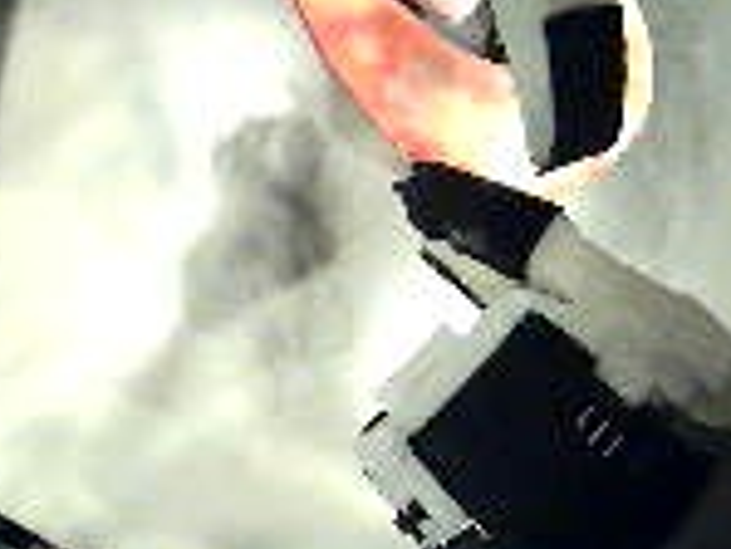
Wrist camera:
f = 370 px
In camera coordinates, the spot at pixel 424,316 has a depth of 16.7 centimeters.
The camera is separated from the spot at pixel 188,164 by 13.3 centimeters.
The spot at pixel 41,252 has a depth from the camera of 12.9 centimeters.
The real-world distance between the spot at pixel 110,2 and the spot at pixel 174,22 is approximately 3.3 centimeters.
